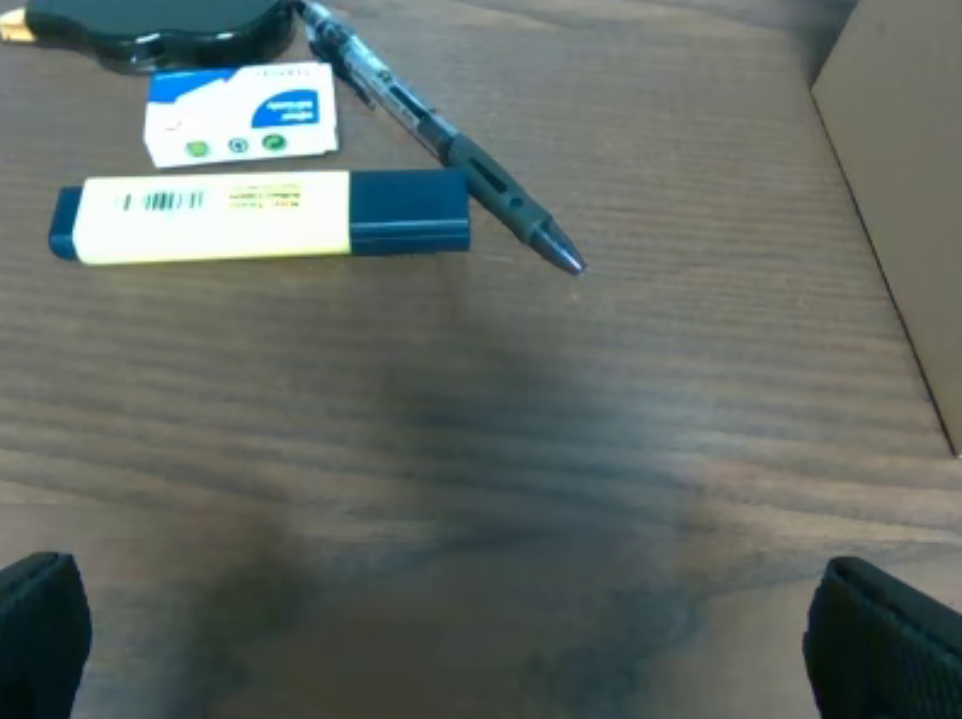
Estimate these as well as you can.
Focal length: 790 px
left or right of the jaws: the black tape dispenser
Answer: left
left or right of the jaws: the dark pen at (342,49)
Answer: left
left or right of the jaws: the white eraser
Answer: left
left or right of the jaws: the highlighter at (190,219)
Answer: left
gripper pushed 22 cm where it points... still short of the white eraser?
Answer: no
